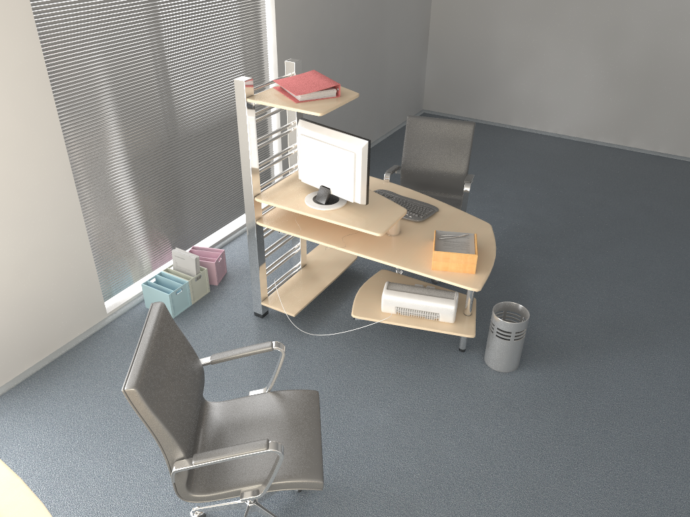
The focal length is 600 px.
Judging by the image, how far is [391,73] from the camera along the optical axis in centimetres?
660

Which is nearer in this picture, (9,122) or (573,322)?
(9,122)

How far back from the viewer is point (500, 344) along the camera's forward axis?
345 cm

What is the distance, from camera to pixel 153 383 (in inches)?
81.2

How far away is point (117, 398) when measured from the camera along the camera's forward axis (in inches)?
131

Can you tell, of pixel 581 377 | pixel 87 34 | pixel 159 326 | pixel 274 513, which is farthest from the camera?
pixel 581 377

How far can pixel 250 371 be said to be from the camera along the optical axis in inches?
139

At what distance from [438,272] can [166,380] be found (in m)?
1.53

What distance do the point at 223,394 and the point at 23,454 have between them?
3.34 ft

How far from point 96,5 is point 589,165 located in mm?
4913

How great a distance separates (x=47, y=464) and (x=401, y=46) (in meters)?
5.41

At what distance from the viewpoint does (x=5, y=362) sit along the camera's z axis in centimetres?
334

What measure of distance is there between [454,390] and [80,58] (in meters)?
2.79

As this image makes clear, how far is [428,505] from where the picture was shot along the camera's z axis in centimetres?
277

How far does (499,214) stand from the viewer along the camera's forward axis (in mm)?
5273

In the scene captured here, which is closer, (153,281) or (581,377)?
(581,377)

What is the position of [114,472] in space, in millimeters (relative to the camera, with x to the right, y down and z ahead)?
(-1119, 1040, 2906)

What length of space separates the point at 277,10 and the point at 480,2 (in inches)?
124

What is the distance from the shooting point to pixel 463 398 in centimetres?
336

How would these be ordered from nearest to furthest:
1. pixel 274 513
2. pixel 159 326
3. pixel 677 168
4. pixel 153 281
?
1. pixel 159 326
2. pixel 274 513
3. pixel 153 281
4. pixel 677 168

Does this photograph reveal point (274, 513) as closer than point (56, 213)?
Yes

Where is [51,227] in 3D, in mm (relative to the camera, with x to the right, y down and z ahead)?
(-1647, -172, 3353)

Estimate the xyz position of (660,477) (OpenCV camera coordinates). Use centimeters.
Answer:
(154, 107, 292)
